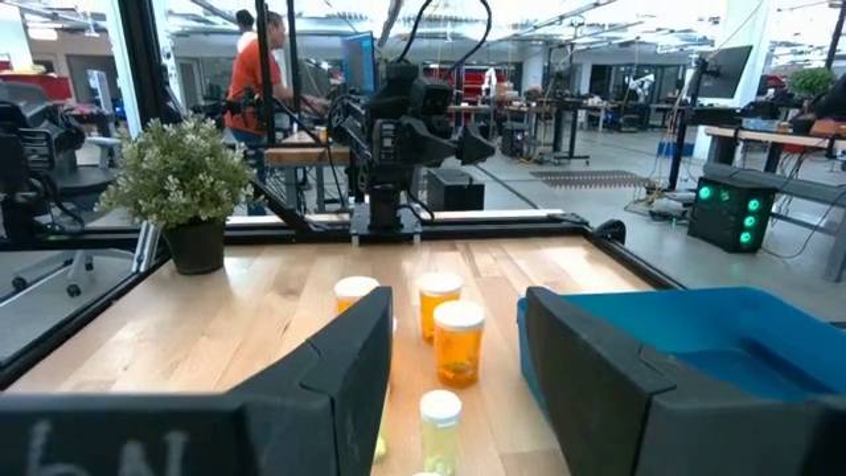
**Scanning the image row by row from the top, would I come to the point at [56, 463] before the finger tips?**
No.

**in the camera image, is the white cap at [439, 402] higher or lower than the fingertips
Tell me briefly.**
In the camera image, the white cap at [439, 402] appears lower than the fingertips.

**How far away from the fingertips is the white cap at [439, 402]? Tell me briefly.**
The gap between the jaw tips and the white cap at [439, 402] is about 193 millimeters.

